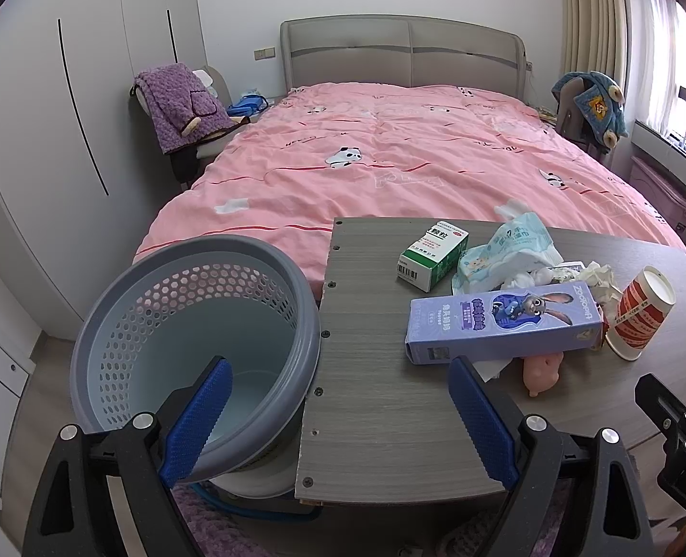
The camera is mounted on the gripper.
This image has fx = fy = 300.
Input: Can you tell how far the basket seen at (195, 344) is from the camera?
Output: Approx. 0.38m
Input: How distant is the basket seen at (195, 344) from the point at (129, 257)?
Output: Approx. 1.25m
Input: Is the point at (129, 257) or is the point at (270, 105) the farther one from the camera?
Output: The point at (270, 105)
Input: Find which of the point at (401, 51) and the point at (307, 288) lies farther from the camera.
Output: The point at (401, 51)
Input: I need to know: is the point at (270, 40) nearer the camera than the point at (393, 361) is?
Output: Nope
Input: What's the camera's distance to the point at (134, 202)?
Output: Approx. 1.24m
